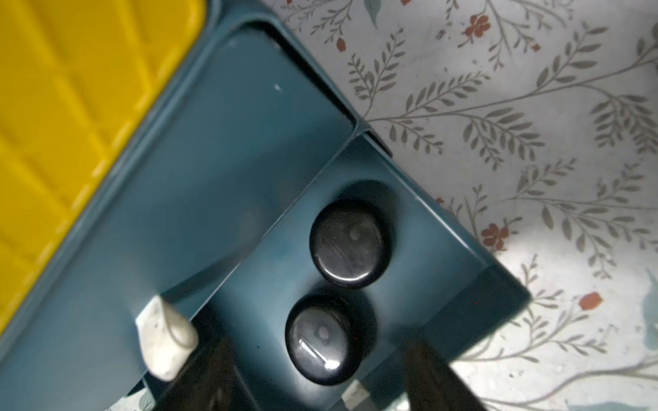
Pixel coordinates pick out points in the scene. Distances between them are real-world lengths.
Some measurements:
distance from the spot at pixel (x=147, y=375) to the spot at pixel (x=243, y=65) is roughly 18.4 cm
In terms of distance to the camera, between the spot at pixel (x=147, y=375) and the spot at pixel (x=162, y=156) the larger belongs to the spot at pixel (x=147, y=375).
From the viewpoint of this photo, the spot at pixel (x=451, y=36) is 17.5 cm away.
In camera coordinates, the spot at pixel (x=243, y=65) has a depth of 5.5 cm.
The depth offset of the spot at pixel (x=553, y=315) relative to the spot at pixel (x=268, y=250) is -6.0 cm.
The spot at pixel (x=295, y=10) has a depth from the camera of 21.7 cm.
